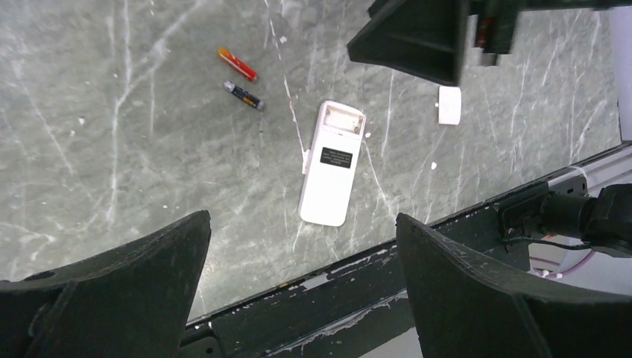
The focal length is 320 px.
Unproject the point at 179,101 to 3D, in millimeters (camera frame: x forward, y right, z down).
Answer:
(307, -130, -77)

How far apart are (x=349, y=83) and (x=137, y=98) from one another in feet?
0.725

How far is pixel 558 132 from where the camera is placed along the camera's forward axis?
1.682 ft

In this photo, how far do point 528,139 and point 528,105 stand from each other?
0.051 meters

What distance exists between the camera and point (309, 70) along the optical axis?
0.353 metres

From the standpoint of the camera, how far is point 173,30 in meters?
0.301

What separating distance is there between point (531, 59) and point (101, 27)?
55.3 cm

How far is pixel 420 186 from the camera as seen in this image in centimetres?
41.7

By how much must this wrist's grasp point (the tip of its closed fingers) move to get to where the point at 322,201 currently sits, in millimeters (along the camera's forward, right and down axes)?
(199, 14, 5)

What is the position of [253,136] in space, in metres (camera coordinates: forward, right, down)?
(0.334, -0.065, -0.047)

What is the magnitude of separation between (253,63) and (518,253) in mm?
466

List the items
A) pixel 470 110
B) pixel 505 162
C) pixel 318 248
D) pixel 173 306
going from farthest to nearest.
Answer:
pixel 505 162 → pixel 470 110 → pixel 318 248 → pixel 173 306

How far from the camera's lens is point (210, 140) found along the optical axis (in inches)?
12.58

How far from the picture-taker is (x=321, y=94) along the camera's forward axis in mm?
360

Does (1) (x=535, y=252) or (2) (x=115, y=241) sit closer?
(2) (x=115, y=241)

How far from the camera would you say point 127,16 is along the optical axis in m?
0.287

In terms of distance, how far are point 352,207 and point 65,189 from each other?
28.2 centimetres

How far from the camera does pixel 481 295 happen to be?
0.074m

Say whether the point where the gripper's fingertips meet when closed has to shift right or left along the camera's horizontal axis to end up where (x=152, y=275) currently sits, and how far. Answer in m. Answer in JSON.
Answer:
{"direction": "left", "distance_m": 0.043}

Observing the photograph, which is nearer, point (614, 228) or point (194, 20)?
point (194, 20)

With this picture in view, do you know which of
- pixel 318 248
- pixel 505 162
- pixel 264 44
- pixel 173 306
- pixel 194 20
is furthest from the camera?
pixel 505 162

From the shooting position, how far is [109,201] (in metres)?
0.290

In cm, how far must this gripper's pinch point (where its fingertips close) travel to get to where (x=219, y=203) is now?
19.9

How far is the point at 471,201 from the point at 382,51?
1.044ft

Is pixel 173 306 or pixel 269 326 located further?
pixel 269 326

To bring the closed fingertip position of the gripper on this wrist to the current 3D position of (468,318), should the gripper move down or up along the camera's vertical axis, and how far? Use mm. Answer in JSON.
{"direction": "down", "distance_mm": 17}

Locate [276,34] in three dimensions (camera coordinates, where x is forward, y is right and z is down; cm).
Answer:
(33.7, -4.1, -15.4)
